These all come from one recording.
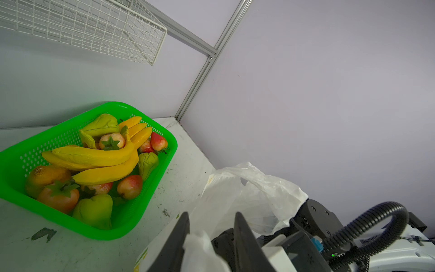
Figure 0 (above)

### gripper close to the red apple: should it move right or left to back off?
Right.

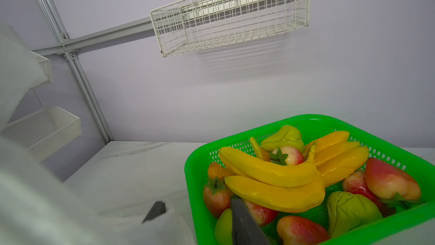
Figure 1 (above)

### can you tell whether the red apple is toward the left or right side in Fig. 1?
Right.

